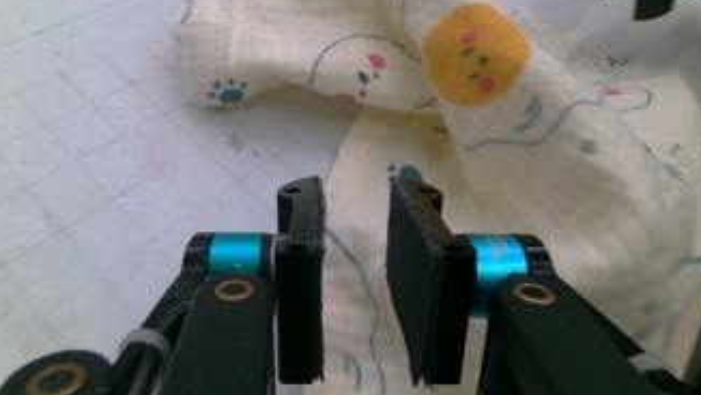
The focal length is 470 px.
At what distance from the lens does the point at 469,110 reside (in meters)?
0.17

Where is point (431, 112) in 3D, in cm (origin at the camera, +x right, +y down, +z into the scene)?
(3.4, -3.6, 20.1)

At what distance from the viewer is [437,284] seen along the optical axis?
7.7cm

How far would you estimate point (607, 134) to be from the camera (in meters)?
0.14

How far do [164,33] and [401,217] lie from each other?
0.18 metres

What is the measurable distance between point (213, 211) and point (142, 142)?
4.3 centimetres

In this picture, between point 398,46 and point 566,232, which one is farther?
point 398,46

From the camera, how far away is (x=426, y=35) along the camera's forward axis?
177 mm

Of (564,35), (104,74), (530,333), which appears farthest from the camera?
(564,35)

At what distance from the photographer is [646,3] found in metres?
0.23

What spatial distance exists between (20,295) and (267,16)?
0.14 m

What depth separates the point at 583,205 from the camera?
0.443 ft

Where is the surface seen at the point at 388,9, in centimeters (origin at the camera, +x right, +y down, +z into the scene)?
(1.5, -7.8, 19.4)

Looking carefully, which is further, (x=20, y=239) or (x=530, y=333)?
(x=20, y=239)

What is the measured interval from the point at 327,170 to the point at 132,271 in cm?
8.2

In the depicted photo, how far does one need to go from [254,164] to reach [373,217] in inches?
2.01

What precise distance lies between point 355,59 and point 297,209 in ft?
0.40

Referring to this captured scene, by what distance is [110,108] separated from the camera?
18.4 centimetres

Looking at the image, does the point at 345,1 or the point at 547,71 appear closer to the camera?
the point at 547,71

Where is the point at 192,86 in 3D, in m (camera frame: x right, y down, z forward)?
(-0.066, -0.046, 0.189)

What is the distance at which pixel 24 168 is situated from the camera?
0.524 feet

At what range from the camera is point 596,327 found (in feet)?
0.22

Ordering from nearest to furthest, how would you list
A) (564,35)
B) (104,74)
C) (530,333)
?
(530,333)
(104,74)
(564,35)
